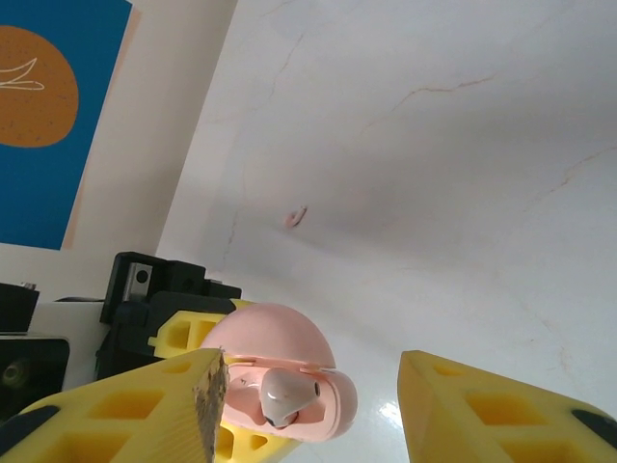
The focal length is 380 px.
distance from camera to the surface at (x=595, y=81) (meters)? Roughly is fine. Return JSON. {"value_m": 0.26}
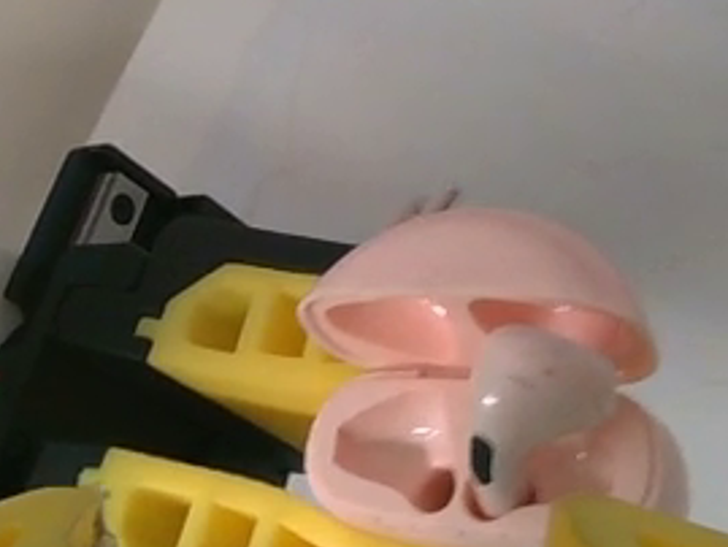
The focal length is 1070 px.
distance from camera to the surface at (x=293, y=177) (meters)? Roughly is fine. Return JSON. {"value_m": 0.51}
